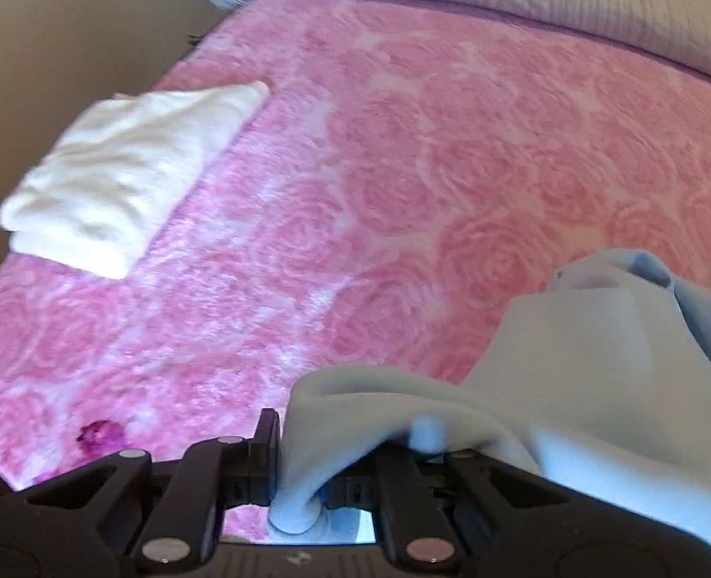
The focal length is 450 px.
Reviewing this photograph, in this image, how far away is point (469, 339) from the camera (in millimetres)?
376

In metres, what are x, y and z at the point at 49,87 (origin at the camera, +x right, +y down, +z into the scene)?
(-1.006, -0.713, 1.143)

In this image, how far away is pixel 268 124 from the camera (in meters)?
0.561

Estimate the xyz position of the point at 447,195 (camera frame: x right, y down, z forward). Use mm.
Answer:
(101, -102, 472)

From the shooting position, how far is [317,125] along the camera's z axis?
553 mm

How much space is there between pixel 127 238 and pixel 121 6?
1.526 metres

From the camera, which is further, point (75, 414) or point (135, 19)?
point (135, 19)

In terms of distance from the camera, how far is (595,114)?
1.742 feet

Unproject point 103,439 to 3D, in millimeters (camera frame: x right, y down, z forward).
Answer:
(-222, 133, 335)

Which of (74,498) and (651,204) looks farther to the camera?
(651,204)

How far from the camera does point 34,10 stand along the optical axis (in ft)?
3.155

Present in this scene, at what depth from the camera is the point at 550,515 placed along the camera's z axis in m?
0.066

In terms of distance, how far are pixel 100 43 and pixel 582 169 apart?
1.641 m

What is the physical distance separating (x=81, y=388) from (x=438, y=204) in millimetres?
408

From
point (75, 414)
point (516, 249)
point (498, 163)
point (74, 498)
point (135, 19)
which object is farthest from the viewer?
point (135, 19)

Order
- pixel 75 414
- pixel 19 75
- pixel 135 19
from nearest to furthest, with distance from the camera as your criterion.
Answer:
pixel 75 414
pixel 19 75
pixel 135 19

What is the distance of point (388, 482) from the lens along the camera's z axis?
8.4 cm

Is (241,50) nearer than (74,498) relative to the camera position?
No

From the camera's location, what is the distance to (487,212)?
454 mm

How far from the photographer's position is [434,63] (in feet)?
2.024

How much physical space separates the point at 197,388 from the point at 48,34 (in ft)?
4.821

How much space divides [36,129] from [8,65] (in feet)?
0.866

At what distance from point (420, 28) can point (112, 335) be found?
67.9cm
